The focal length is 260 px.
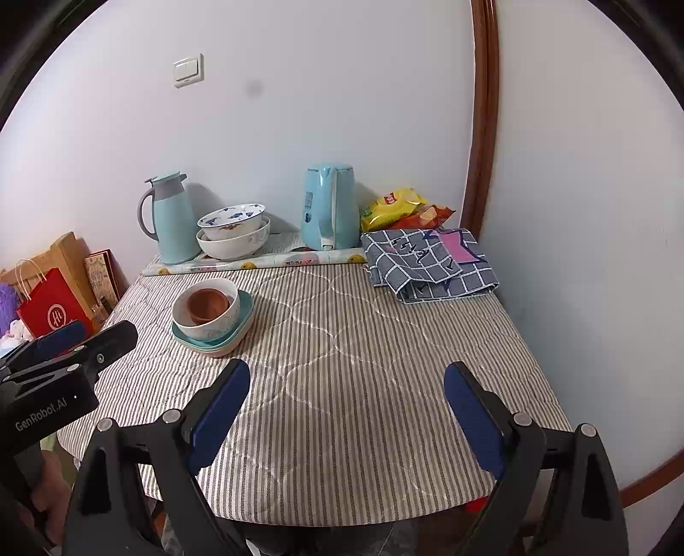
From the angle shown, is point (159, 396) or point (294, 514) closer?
point (294, 514)

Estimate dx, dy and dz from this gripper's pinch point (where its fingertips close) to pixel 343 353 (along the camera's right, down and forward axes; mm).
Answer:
(-8, 60, 272)

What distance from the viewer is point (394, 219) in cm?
63.5

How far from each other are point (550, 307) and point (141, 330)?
34.45 inches

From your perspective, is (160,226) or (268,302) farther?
(160,226)

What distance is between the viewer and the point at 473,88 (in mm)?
521

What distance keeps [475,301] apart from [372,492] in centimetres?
41.0

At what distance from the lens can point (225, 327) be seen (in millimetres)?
365

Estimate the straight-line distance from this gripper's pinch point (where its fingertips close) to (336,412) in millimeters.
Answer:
226

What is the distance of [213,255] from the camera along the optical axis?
565mm

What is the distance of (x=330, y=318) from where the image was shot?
0.46 metres

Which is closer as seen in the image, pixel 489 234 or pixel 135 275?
pixel 489 234

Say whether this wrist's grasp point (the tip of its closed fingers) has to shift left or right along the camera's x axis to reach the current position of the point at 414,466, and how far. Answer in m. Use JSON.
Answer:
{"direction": "right", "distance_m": 0.079}

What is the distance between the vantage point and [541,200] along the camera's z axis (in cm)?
44.1

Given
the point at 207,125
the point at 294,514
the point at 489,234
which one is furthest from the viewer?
the point at 489,234

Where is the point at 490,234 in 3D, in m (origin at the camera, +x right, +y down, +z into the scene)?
(0.422, -0.167, 0.687)

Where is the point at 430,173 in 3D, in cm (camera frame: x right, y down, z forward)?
(23.9, -34.0, 68.4)

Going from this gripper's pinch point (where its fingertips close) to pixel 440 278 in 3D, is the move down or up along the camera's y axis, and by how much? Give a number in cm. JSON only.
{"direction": "up", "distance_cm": 6.2}

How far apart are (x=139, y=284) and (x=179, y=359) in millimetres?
343

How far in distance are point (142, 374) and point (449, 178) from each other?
0.89 metres

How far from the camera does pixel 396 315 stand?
466 millimetres

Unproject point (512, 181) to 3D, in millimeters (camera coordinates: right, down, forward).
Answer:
(423, -282, 535)

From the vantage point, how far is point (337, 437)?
0.29 m

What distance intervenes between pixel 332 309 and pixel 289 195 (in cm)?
38.7

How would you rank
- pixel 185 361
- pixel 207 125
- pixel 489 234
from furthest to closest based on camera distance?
1. pixel 489 234
2. pixel 207 125
3. pixel 185 361

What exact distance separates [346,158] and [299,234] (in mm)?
248

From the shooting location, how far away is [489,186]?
2.119ft
